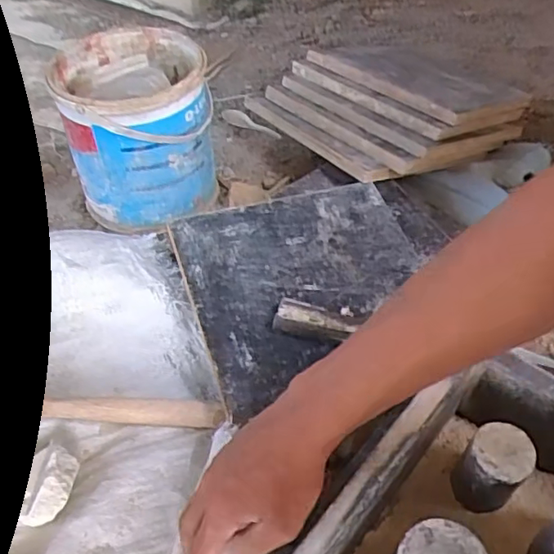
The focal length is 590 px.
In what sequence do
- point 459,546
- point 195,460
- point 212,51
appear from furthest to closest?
point 212,51
point 195,460
point 459,546

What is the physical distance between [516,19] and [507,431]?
1016 millimetres

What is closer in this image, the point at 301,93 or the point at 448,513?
the point at 448,513

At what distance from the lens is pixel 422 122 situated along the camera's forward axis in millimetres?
727

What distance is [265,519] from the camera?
1.259 ft

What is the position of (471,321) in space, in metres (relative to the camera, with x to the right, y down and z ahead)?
(0.103, 0.024, 0.314)

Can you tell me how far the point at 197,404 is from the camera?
55.8 cm

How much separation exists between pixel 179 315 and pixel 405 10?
2.843 feet

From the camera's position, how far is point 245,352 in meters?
0.55

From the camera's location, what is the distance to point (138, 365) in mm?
614

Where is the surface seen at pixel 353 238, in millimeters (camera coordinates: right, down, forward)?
(83, -42, 639)

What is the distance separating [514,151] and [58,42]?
0.83 m

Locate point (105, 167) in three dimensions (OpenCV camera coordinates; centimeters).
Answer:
(-19.2, -12.2, 66.2)

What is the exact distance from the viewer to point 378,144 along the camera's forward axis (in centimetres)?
71.7

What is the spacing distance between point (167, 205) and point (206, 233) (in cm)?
10.3

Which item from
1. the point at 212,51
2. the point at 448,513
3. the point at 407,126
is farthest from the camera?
the point at 212,51

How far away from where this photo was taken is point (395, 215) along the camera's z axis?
681mm

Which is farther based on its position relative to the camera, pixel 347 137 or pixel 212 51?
pixel 212 51

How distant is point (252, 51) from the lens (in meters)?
1.04

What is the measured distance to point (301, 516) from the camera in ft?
1.27

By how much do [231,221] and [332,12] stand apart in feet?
2.24

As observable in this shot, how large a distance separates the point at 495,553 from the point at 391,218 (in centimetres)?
36.0
